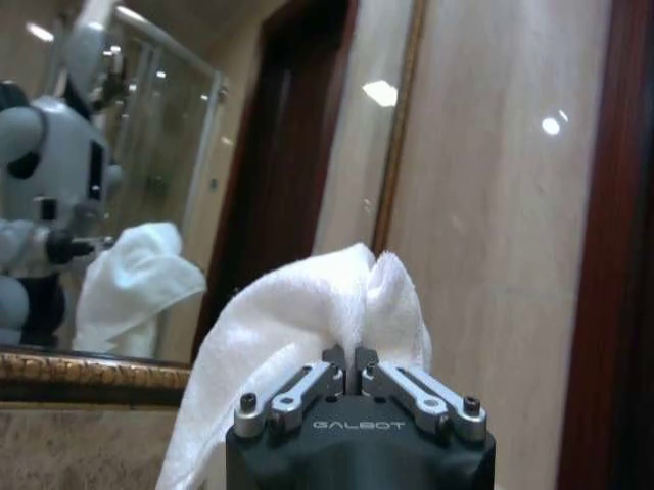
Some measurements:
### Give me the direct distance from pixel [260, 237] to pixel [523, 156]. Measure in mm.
1090

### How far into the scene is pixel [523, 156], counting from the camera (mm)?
706

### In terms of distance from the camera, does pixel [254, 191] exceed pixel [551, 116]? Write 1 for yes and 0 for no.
1

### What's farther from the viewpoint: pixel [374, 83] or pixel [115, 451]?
pixel [374, 83]

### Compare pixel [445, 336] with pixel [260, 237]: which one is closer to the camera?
pixel [445, 336]

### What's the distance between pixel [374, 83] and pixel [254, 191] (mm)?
769

